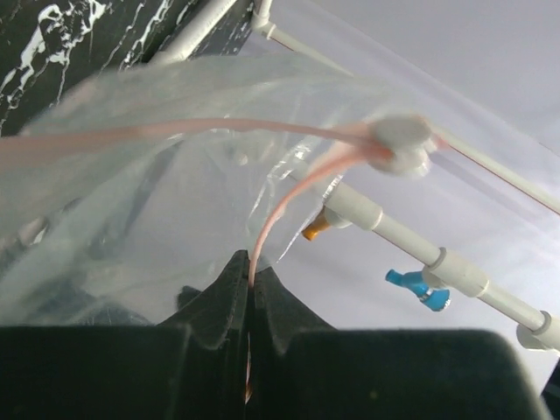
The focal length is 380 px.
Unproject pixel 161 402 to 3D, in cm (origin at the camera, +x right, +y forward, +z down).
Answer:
(-1.0, 3.0, 1.5)

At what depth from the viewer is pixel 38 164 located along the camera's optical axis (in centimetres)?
30.9

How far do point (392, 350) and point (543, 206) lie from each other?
1.079 metres

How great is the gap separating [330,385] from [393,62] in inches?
38.94

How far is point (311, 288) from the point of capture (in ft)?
2.798

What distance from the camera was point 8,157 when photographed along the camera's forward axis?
0.944ft

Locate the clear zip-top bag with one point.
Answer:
(110,201)

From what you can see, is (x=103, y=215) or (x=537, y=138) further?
(x=537, y=138)

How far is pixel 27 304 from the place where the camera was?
31.3 centimetres

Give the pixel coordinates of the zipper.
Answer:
[154,131]

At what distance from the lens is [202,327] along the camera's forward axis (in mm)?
75

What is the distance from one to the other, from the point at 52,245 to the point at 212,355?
34.0 centimetres

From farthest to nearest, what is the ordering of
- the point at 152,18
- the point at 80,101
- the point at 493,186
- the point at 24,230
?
1. the point at 493,186
2. the point at 152,18
3. the point at 80,101
4. the point at 24,230

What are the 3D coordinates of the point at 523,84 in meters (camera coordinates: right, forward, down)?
(0.502, 0.810, -0.259)

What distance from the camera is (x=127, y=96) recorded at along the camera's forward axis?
38.7 cm

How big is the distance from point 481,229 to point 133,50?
836 mm

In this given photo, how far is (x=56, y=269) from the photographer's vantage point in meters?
0.325

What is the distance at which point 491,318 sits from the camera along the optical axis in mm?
842
